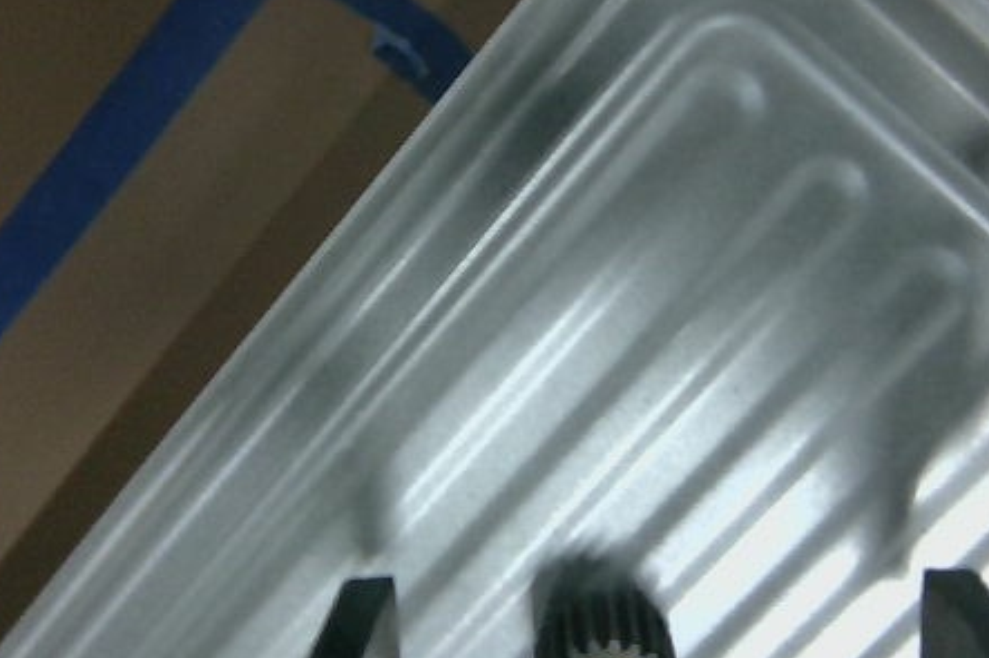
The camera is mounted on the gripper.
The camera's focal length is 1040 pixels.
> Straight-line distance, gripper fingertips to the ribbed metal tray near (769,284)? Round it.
Approx. 5 centimetres
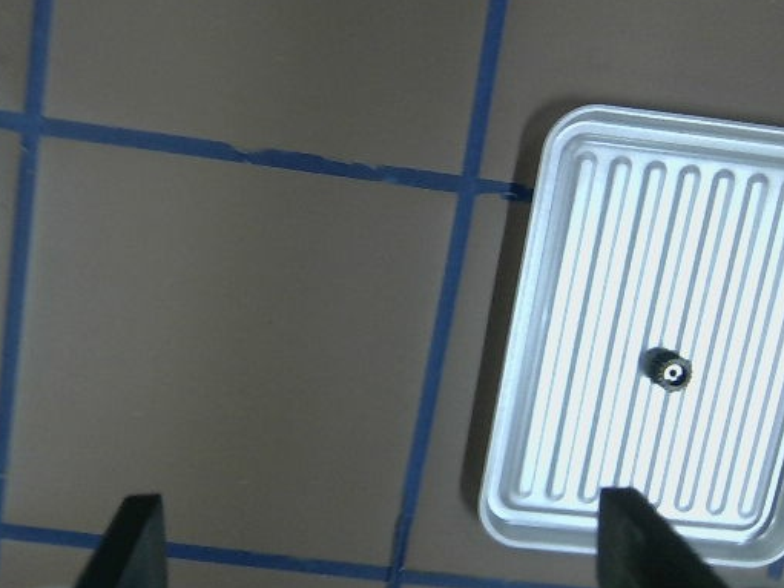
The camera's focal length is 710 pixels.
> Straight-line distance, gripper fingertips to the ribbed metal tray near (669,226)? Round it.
Approx. 30 centimetres
